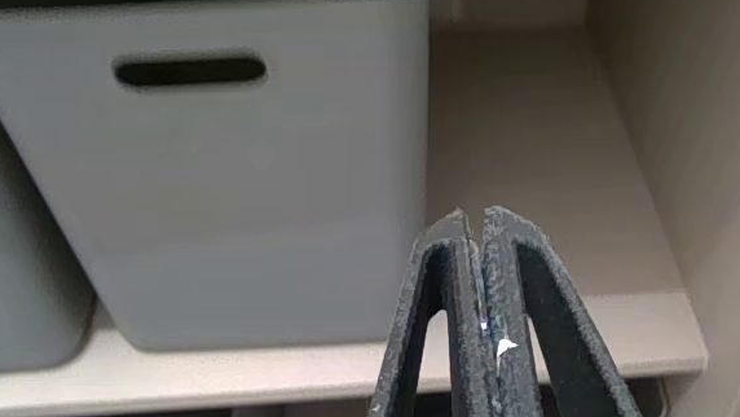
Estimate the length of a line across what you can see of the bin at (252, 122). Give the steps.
True size ≈ 22.8 cm
Edge pixels: (12, 136), (425, 112)
Size in pixels = √((425 - 12)² + (136 - 112)²) = 414 px
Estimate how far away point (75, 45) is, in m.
0.416
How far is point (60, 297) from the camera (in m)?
0.592
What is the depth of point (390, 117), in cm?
45.9
